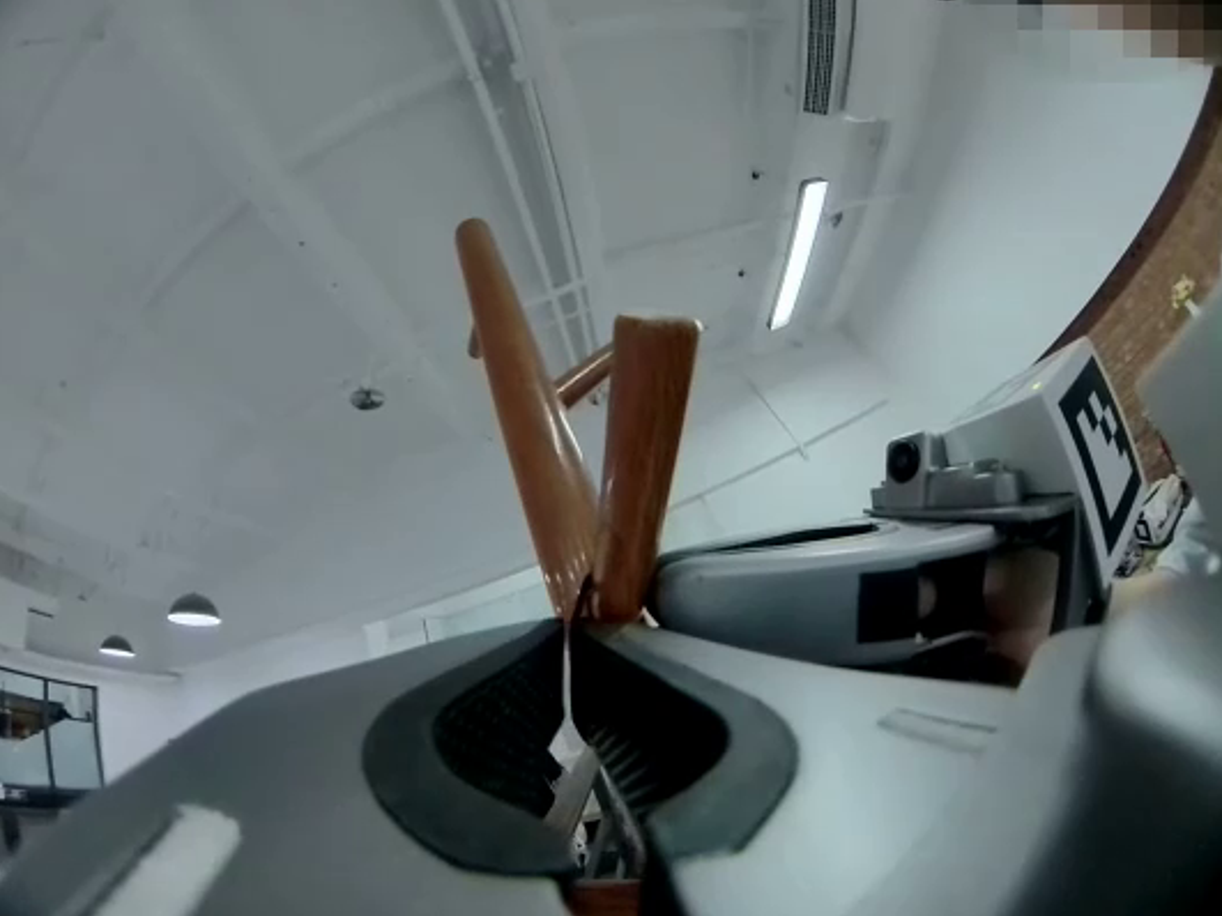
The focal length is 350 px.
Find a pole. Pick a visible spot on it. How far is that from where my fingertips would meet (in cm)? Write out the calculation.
Where the fingertips would meet: at (599, 609), depth: about 11.0 cm
Pole: at (640, 470), depth: about 10.2 cm
Forward = object depth - fingertip depth = 10.2 - 11.0 = -0.8 cm
Right of the fingertips: about 1.1 cm
Down from the fingertips: about -4.7 cm
Straight-line distance = sqrt(forward^2 + right^2 + down^2) = sqrt((-0.8)^2 + 1.1^2 + (-4.7)^2) = 4.9 cm
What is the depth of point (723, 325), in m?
3.17
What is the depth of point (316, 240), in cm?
151.9
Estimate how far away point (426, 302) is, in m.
2.16
